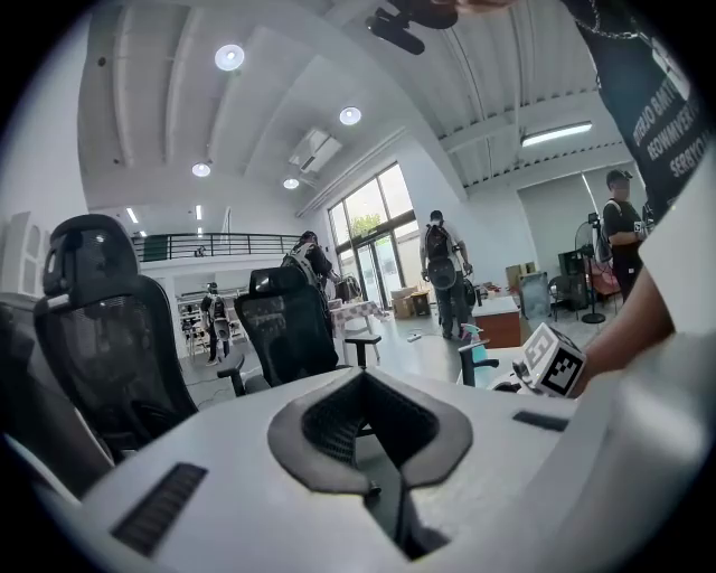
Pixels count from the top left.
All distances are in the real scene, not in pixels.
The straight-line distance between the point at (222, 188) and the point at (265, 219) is 2.04 m.
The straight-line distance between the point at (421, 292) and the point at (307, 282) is 3.60 m.
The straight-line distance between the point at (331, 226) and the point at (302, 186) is 2.19 m.
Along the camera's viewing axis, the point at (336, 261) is 6.36 m out.
